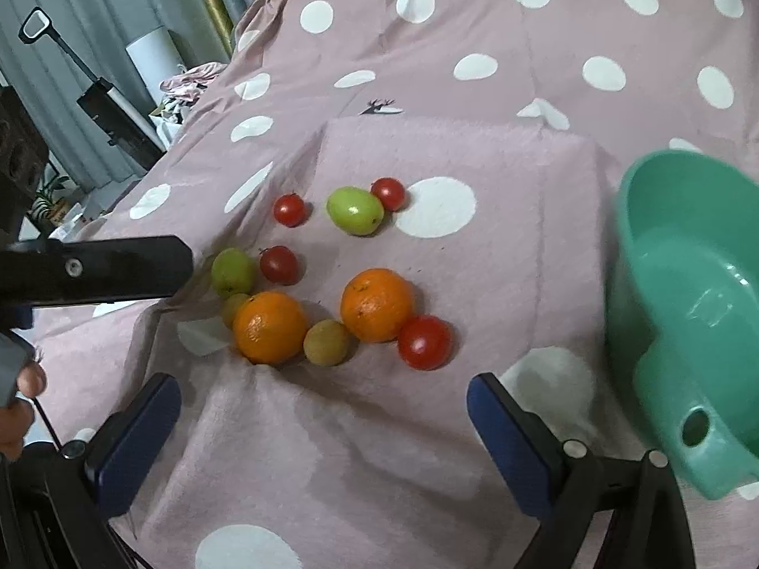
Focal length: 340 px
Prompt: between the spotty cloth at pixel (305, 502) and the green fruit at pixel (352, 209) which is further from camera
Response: Probably the green fruit.

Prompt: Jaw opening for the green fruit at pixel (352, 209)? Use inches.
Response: Somewhere near 1.8in.

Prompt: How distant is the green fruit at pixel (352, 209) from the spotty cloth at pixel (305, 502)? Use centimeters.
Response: Around 19.6cm.

